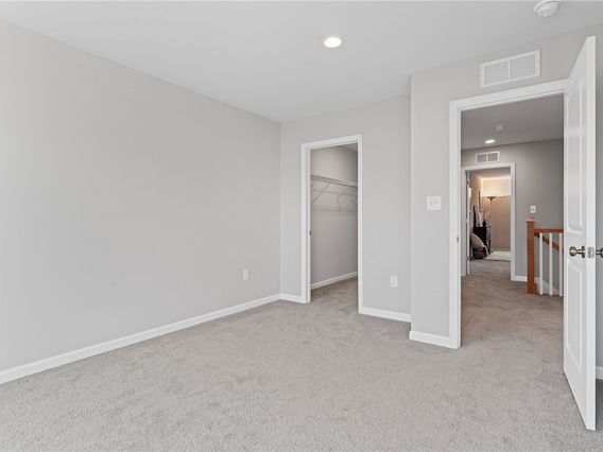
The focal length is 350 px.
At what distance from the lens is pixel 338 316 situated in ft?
12.3

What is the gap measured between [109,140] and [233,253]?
1680mm

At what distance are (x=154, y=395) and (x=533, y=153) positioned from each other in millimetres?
6440

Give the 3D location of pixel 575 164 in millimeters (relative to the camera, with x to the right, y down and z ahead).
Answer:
(1597, -355, 1959)

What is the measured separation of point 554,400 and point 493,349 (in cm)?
78

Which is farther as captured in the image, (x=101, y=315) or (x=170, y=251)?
(x=170, y=251)

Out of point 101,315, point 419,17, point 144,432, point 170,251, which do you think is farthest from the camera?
point 170,251

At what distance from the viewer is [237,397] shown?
6.78 feet

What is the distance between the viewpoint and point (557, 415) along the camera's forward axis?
5.92 feet

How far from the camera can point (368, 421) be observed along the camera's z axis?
1.79 metres

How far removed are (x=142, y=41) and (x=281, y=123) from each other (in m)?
2.22

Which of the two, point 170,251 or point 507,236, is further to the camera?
point 507,236

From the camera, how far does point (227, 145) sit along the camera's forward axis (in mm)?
3894

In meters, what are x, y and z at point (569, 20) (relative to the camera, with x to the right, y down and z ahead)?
(1.75, -1.34, 2.20)

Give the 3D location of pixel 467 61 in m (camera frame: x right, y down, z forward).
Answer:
(1.34, -1.33, 2.75)

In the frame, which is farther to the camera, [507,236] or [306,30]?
[507,236]

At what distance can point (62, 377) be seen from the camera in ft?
7.83

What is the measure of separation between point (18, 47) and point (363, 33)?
2343 mm

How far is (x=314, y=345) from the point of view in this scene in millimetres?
2894

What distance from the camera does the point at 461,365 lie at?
2.44 meters

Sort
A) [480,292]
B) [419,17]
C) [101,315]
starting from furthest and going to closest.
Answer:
[480,292] > [101,315] > [419,17]

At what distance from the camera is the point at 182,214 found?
135 inches

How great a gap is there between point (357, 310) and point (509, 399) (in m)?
2.12
